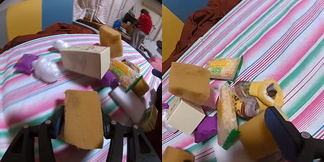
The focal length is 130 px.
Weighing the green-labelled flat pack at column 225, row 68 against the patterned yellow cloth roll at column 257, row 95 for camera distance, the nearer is the patterned yellow cloth roll.
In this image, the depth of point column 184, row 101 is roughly 20.5 centimetres.
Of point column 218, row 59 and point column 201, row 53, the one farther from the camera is point column 201, row 53.
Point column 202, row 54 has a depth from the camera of 38.6 centimetres.
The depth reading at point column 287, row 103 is 20.1 centimetres.
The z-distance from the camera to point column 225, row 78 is 28.1 centimetres.
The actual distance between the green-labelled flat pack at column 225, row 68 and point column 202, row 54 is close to 14.4 centimetres.
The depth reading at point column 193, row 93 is 19.2 centimetres.
